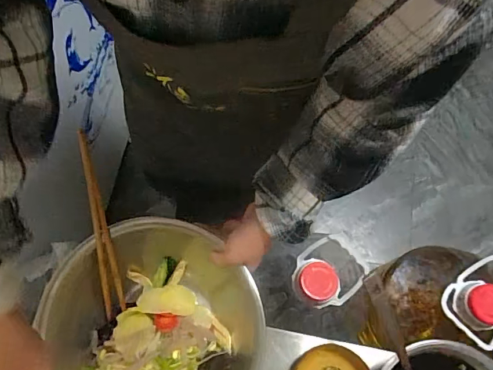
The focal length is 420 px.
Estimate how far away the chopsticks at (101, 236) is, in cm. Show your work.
Edges: (81, 129), (113, 316)
Physical size ≈ 24.6 cm
Size in pixels = √((113 − 81)² + (316 − 129)²) = 190 px
Distance from the camera = focal length × physical size / size in pixels = 420 × 24.6 / 190 = 54.4 cm
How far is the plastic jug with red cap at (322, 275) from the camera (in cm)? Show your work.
Edges: (301, 298), (352, 248)
Physical size ≈ 13.5 cm
Size in pixels = √((352 − 301)² + (298 − 248)²) = 71 px
Distance from the camera = focal length × physical size / size in pixels = 420 × 13.5 / 71 = 79.9 cm
